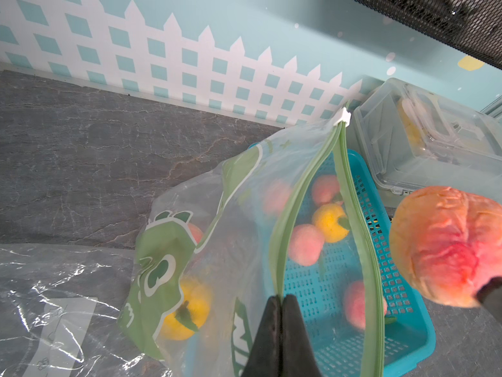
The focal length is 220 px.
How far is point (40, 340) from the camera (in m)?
0.257
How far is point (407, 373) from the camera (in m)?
0.395
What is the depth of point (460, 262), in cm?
10.9
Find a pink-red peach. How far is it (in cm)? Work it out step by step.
Pixel: (457, 245)
Edge pixels: (441, 303), (472, 193)
Apparent size = √((472 − 441)² + (303 − 193)²) = 114 px
Real size ≈ 6.2 cm
Depth = focal length × real size ÷ apparent size = 220 × 6.2 ÷ 114 = 12.0 cm
